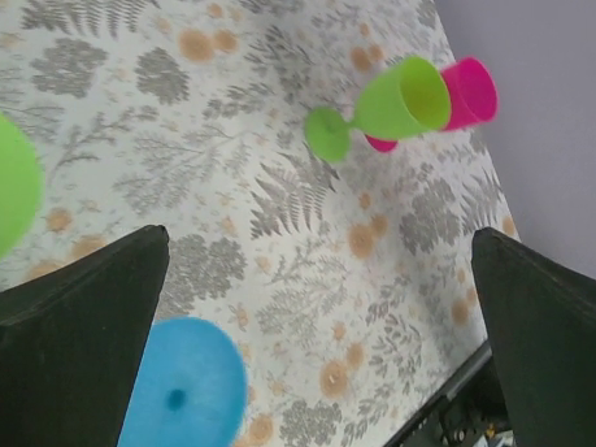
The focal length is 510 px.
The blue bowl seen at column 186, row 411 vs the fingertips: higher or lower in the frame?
Lower
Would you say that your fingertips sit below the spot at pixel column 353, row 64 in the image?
Yes
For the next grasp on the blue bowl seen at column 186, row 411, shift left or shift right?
Left
